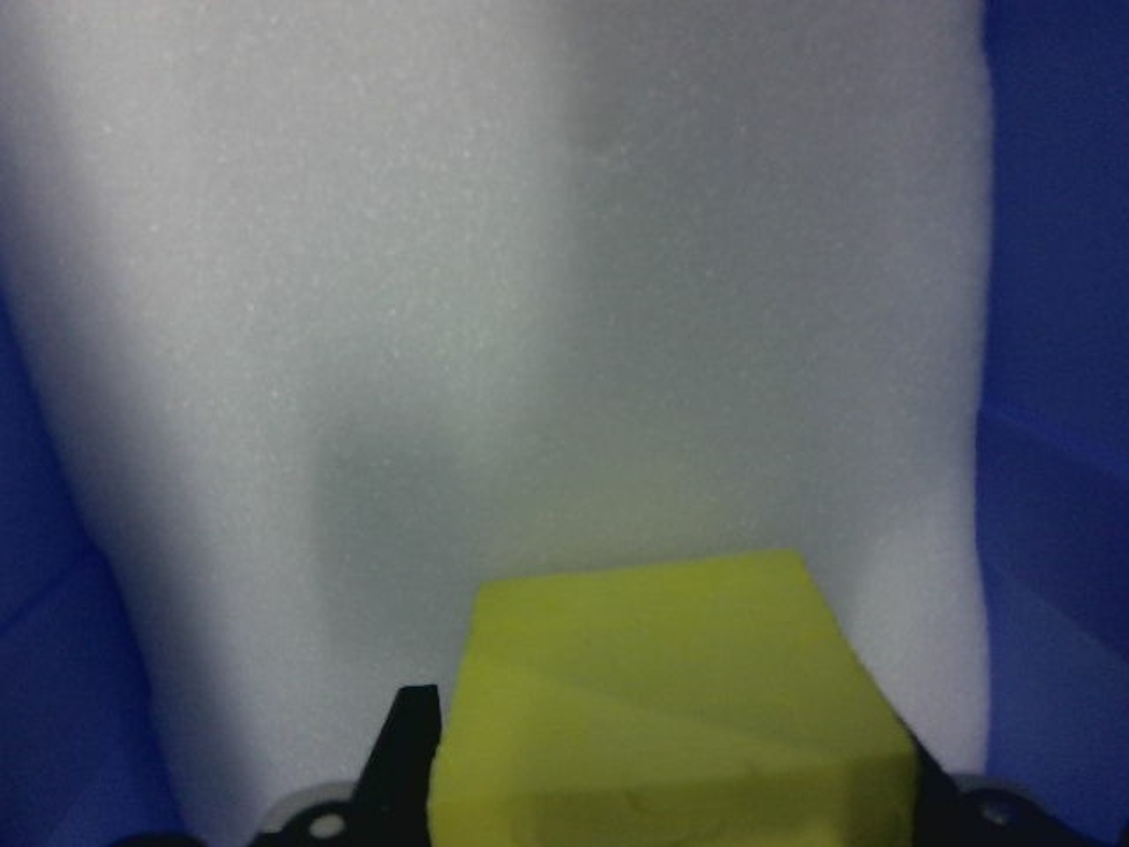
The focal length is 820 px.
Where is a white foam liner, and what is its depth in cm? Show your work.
Location: (531, 300)
Endpoints: (52, 421), (972, 421)
Apparent span = 972 - 52 = 920 px
Actual span ≈ 17.4 cm
Distance from the camera = focal length × actual span / apparent span = 820 × 17.4 / 920 = 15.5 cm
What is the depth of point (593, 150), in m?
0.14
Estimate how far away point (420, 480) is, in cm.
15.7
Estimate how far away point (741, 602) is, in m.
0.15
